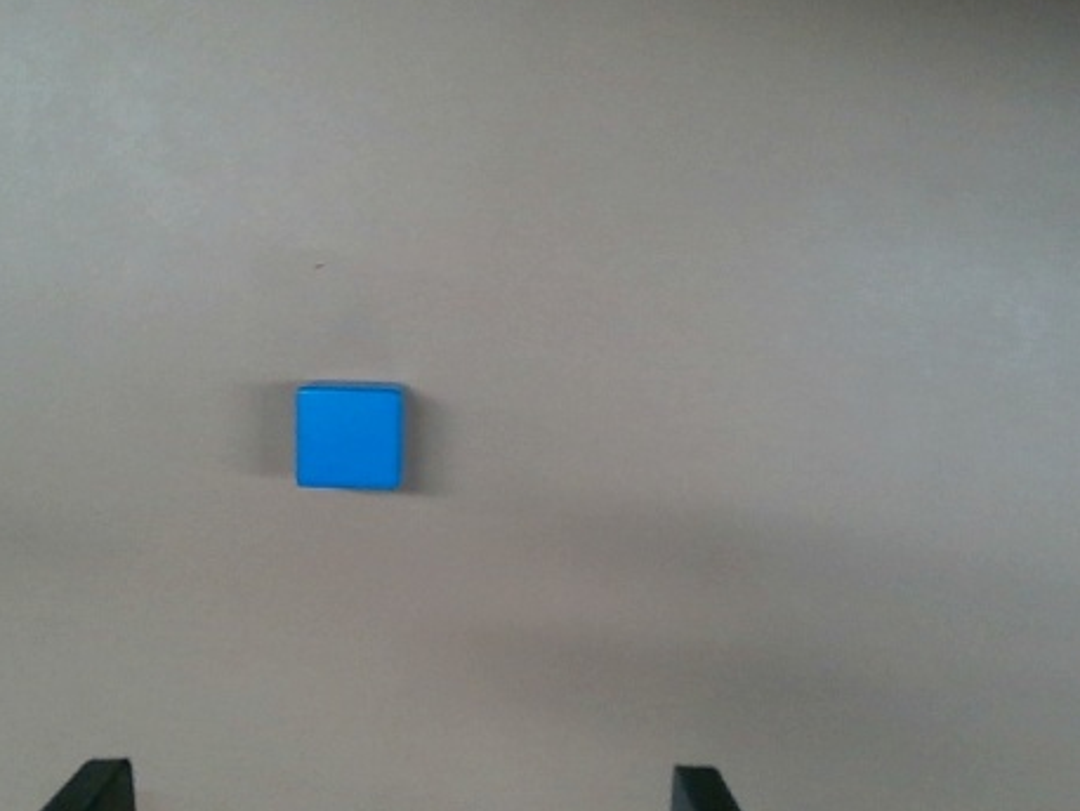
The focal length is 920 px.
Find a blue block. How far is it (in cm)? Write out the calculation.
Pixel: (350, 434)
Opposite edges: (291, 433), (408, 438)
Apparent span = sqrt((408 - 291)^2 + (438 - 433)^2) = 117 px
Physical span: about 5.7 cm
Depth = focal length * physical span / apparent span = 920 * 5.7 / 117 = 44.8 cm
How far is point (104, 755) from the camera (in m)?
0.519
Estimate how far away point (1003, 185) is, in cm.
48.1
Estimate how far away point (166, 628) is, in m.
0.507
